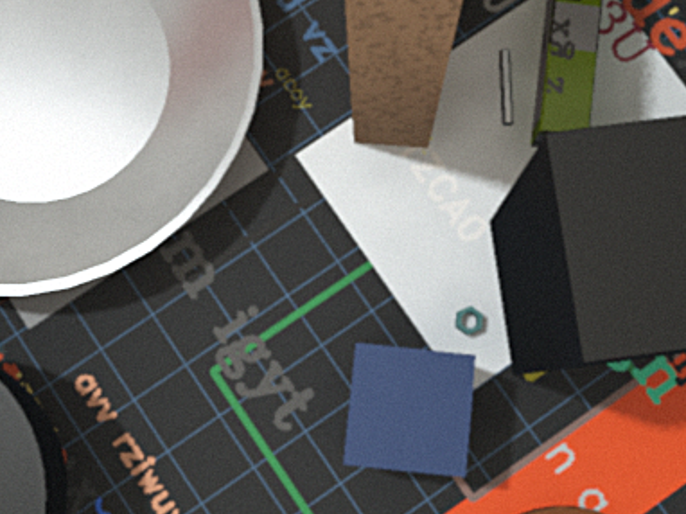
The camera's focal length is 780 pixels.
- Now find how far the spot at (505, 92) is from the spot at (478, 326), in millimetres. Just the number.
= 93
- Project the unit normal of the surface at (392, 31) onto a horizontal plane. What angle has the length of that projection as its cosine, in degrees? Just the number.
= 0
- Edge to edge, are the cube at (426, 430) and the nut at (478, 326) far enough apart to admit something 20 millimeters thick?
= Nope
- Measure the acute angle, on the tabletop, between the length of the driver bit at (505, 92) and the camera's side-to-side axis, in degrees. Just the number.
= 89
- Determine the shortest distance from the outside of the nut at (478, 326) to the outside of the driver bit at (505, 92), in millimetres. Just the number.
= 73
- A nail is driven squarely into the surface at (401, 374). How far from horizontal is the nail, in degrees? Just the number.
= 90
